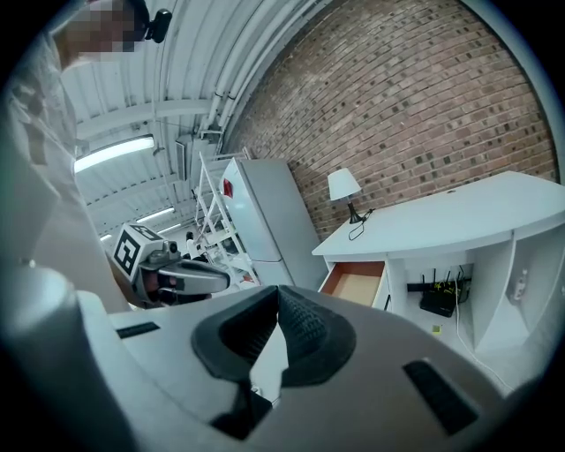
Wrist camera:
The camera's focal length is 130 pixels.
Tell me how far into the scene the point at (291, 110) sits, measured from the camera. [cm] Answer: 105.8 centimeters.
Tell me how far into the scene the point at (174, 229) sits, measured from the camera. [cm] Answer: 382.8 centimeters.
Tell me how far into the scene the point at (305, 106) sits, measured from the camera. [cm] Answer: 94.9 centimeters.
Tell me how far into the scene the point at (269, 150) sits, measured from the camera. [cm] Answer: 145.9 centimeters.
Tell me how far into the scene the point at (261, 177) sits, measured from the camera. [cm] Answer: 104.6 centimeters.
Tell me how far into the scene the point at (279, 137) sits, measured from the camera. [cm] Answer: 128.9 centimeters.
